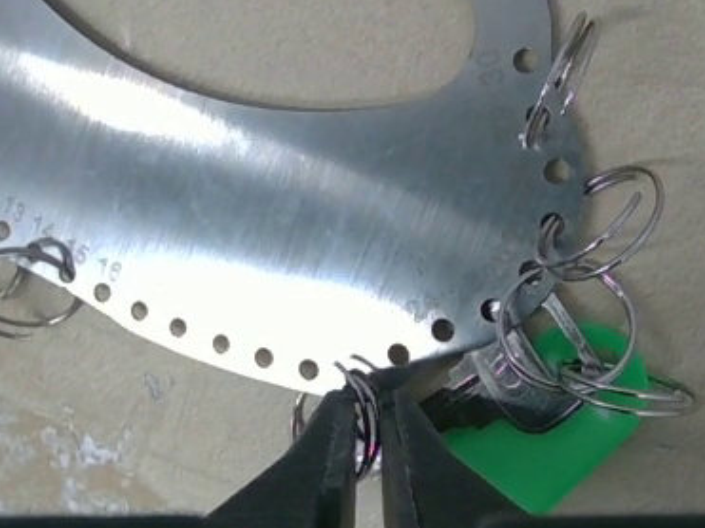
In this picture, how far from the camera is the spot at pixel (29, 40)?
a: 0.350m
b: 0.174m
b
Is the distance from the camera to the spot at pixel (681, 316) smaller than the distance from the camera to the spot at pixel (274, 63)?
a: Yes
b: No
a
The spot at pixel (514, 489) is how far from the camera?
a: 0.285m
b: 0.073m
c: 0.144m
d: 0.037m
c
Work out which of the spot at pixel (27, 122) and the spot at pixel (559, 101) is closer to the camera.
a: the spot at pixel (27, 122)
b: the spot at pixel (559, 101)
b
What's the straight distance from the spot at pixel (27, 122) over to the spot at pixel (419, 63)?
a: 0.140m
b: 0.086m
b
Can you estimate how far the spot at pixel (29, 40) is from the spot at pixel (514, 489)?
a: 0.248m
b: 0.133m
b
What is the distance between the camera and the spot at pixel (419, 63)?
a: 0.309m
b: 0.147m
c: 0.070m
b
